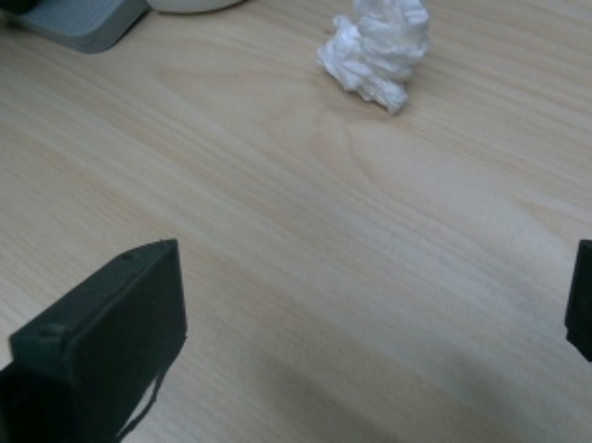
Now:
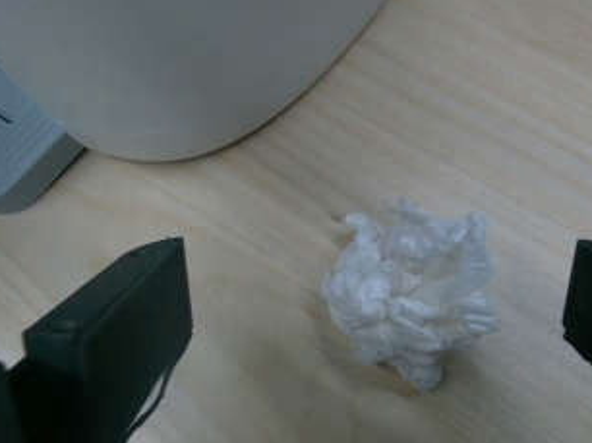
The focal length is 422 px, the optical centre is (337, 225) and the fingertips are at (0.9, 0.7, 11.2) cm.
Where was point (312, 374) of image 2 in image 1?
[316, 114]
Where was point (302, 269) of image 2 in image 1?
[305, 61]
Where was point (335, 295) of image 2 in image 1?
[328, 52]
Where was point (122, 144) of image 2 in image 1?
out of view
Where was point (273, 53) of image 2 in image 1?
out of view
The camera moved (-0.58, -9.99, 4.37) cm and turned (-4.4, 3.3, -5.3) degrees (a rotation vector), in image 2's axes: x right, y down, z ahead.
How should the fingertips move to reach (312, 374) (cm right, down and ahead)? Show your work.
In image 1: (316, 114)
Lens distortion: small
With the camera's turn undone = (316, 114) rotated by (4.4, -3.3, 5.3) degrees = (303, 75)
Parallax in y = 75 − 374 = -299 px
Pixels from centre = 75 − 225 = -150 px
Depth = (focal length × move down − pixels from centre × move ahead) ÷ parallax = (422 × (-9.99) − (-150) × 4.37) ÷ (-299) = (-4215.78 − (-655.5)) ÷ (-299) = -3560.28 ÷ (-299) = 11.9 cm
Right of the camera = (x − centre x) × depth ÷ focal length = (312 − 337) × 11.9 ÷ 422 = -0.7 cm
Down from the camera = (y − centre y) × depth ÷ focal length = (374 − 225) × 11.9 ÷ 422 = 4.2 cm
Offset = (right, down, depth) − fingertips = (-0.7, 4.2, 11.9) − (0.9, 0.7, 11.2) = (-1.6, 3.5, 0.7) cm
Would closing now pinch that exact spot? no
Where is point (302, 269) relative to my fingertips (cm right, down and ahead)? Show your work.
In image 1: (305, 61)
Lens distortion: small
With the camera's turn undone = (305, 61) rotated by (4.4, -3.3, 5.3) degrees = (296, 18)
Parallax in y = 18 − 269 = -251 px
Pixels from centre = 18 − 225 = -207 px
Depth = (focal length × move down − pixels from centre × move ahead) ÷ parallax = (422 × (-9.99) − (-207) × 4.37) ÷ (-251) = (-4215.78 − (-904.59)) ÷ (-251) = -3311.19 ÷ (-251) = 13.2 cm
Right of the camera = (x − centre x) × depth ÷ focal length = (302 − 337) × 13.2 ÷ 422 = -1.1 cm
Down from the camera = (y − centre y) × depth ÷ focal length = (269 − 225) × 13.2 ÷ 422 = 1.4 cm
Offset = (right, down, depth) − fingertips = (-1.1, 1.4, 13.2) − (0.9, 0.7, 11.2) = (-2.0, 0.7, 2.0) cm
Would closing now pinch that exact spot? no
